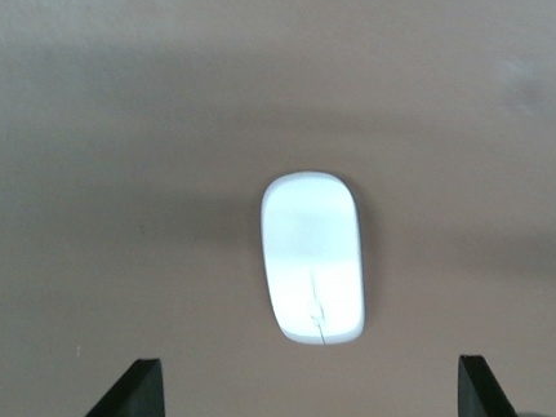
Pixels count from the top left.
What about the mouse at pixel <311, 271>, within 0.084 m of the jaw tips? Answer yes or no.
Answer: no
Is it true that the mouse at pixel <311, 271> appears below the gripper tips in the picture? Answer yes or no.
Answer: no
